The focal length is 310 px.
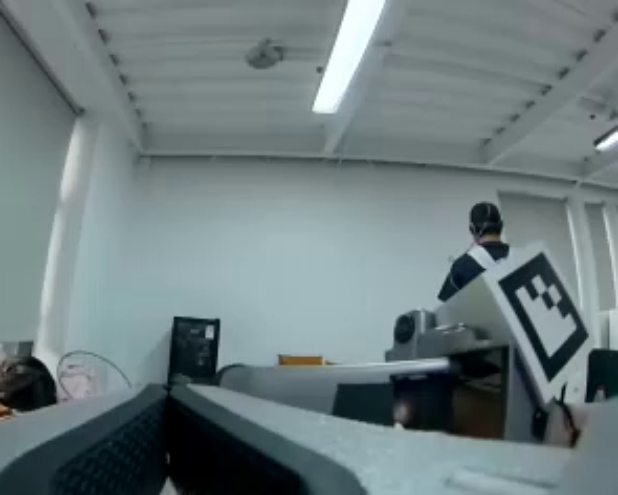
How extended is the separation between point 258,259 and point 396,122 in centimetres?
192.6

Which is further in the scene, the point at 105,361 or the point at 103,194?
the point at 103,194

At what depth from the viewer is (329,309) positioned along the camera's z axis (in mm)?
3112

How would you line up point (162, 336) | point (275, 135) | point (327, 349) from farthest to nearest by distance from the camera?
point (275, 135)
point (327, 349)
point (162, 336)

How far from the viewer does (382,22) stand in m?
1.829

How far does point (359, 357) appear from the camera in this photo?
3.057 metres

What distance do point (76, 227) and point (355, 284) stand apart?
8.277 feet

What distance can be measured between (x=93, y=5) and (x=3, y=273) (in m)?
1.867

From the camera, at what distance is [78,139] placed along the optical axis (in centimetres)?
191.6

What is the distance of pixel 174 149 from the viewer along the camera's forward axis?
121.05 inches

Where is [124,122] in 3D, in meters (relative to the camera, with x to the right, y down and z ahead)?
(-1.596, -1.170, 2.413)

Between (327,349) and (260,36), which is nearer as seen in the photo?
(260,36)

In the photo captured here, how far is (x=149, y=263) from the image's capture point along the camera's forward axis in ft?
9.232

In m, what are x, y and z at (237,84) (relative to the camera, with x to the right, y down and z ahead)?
(-0.523, -1.393, 2.509)

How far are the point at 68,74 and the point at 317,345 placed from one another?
3071 mm

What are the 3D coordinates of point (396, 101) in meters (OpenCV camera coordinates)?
(0.861, -1.278, 2.912)

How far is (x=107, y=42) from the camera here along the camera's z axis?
1.739 m

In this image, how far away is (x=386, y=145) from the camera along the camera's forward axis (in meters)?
3.575

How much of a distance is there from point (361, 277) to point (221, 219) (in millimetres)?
1480

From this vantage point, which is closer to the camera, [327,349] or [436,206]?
[327,349]

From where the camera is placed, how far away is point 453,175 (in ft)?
12.437

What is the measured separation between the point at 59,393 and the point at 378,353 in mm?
2665

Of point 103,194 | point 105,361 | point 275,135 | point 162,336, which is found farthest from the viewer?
point 275,135
